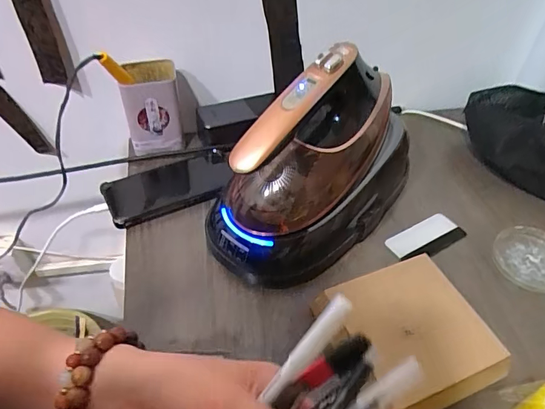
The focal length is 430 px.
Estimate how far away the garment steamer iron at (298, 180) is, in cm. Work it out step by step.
Edges: (388, 74), (217, 261)
True size across the view: about 27.9 cm
Apparent size = sqrt((388 - 217)^2 + (261 - 74)^2) = 253 px
Distance = focal length * true size / apparent size = 430 * 27.9 / 253 = 47.4 cm
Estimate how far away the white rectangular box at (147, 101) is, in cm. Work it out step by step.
Edges: (145, 60), (155, 152)
True size across the view: about 12.8 cm
Apparent size = sqrt((155 - 145)^2 + (152 - 60)^2) = 93 px
Distance = focal length * true size / apparent size = 430 * 12.8 / 93 = 59.2 cm
